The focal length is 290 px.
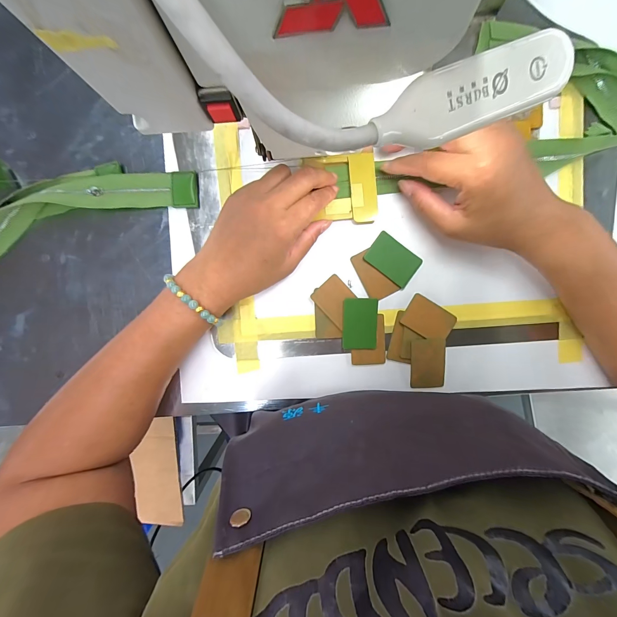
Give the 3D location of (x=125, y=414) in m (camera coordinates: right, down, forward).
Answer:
(-0.157, 0.091, 0.248)

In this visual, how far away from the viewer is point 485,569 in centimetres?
14.1

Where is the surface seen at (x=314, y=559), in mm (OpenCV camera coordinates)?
(3, 135, 156)

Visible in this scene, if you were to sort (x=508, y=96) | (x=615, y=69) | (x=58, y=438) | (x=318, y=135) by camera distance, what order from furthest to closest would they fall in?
(x=615, y=69) > (x=58, y=438) > (x=508, y=96) > (x=318, y=135)

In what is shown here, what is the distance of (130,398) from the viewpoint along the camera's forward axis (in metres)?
0.25

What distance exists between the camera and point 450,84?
12.4cm

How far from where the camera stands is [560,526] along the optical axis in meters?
0.15

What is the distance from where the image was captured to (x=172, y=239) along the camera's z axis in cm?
29.0

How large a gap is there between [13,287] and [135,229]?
141 mm

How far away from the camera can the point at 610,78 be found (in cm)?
27.2

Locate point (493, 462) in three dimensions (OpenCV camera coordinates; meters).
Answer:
(0.102, 0.084, 0.159)

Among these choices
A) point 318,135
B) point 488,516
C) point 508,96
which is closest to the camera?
point 318,135

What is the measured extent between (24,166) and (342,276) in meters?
0.33

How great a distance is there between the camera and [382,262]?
29.1cm

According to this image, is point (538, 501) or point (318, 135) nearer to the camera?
point (318, 135)

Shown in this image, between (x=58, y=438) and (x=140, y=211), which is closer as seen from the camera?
(x=58, y=438)

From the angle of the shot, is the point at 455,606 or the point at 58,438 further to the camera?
the point at 58,438

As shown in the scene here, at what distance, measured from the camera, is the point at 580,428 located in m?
0.58

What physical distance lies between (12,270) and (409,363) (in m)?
0.41

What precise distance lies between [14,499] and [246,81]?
324 millimetres

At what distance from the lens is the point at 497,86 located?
0.13 m

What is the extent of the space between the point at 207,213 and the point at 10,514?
0.28 m

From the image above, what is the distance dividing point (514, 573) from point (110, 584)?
22.8cm
